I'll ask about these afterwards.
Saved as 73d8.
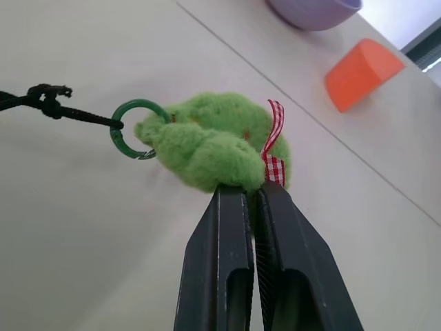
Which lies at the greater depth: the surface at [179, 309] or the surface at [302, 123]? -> surface at [302, 123]
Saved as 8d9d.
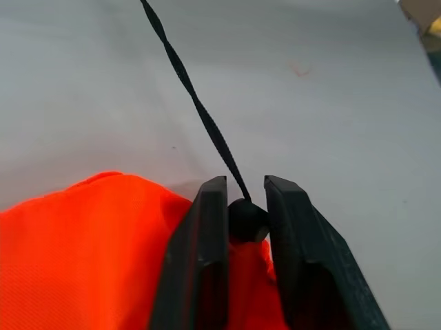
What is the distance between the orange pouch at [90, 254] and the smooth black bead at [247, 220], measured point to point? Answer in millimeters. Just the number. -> 49
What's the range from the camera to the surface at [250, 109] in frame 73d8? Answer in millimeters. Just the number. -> 114
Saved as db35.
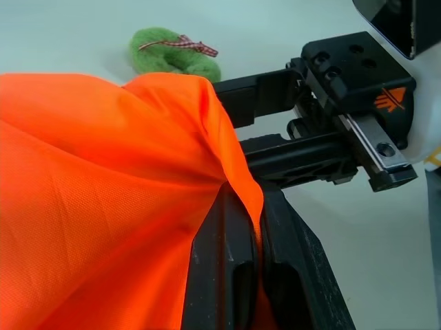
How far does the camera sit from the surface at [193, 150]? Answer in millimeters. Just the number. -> 102
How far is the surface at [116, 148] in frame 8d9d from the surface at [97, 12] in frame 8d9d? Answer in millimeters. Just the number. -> 97
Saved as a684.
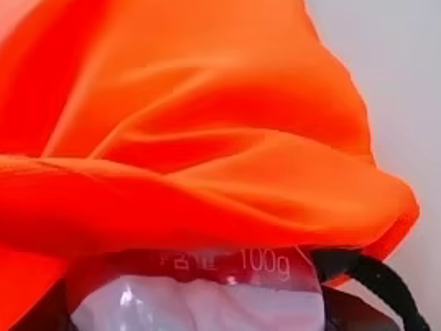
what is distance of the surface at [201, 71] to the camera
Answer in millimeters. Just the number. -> 96
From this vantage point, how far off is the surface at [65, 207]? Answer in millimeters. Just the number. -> 66
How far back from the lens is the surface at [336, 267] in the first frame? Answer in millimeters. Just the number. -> 62
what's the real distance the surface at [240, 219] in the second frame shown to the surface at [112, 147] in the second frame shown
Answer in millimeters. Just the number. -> 70
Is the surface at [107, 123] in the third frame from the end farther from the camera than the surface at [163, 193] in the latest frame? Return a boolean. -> true
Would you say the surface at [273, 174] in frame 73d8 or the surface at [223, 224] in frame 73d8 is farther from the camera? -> surface at [273, 174] in frame 73d8
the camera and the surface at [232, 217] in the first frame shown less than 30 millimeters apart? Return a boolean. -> false
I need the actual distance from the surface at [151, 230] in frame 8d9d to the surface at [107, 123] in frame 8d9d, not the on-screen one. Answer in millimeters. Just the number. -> 65
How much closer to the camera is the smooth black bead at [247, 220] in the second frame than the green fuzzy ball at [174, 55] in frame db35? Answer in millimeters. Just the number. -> 142
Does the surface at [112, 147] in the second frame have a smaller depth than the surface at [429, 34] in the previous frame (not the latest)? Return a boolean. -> false
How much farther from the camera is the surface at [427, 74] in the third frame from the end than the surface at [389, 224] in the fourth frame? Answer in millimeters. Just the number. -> 95
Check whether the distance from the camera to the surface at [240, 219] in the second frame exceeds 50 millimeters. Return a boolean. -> true
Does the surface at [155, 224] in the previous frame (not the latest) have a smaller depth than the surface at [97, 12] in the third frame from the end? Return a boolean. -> true
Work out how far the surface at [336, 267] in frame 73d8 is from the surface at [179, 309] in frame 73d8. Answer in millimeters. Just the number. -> 36
